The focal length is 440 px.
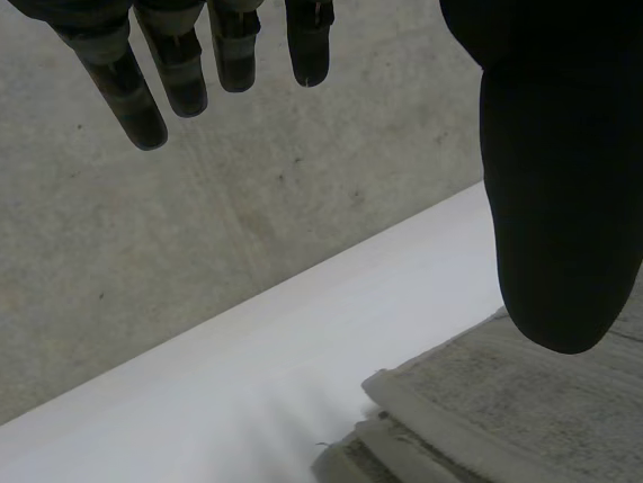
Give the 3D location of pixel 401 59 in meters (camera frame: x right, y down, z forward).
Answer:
(0.141, -0.321, 0.784)

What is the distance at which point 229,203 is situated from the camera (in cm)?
67.6

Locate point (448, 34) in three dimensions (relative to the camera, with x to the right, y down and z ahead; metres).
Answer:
(0.235, -0.383, 0.820)

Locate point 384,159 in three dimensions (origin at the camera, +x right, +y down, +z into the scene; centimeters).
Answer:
(11.1, -14.4, 77.8)

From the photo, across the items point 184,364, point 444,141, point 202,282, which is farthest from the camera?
point 444,141

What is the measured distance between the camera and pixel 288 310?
56.6 centimetres

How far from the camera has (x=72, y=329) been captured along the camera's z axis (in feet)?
1.961

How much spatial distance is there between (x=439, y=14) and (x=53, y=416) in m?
0.877

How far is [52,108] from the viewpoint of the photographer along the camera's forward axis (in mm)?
584

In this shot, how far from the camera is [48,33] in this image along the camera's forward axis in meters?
0.578

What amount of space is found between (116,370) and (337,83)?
55.5 cm

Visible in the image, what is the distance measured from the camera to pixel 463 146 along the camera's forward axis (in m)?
0.844

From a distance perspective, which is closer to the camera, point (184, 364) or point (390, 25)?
point (184, 364)

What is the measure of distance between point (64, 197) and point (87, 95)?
0.141m

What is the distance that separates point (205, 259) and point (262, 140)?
0.672ft

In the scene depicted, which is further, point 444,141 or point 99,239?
point 444,141

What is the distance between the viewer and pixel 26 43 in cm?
57.1

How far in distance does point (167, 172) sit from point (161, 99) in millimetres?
103

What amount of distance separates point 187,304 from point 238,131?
27.2 centimetres

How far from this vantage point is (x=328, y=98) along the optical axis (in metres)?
0.734

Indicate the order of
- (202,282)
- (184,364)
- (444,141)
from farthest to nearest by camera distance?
(444,141), (202,282), (184,364)

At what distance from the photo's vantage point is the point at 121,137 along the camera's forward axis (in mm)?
616
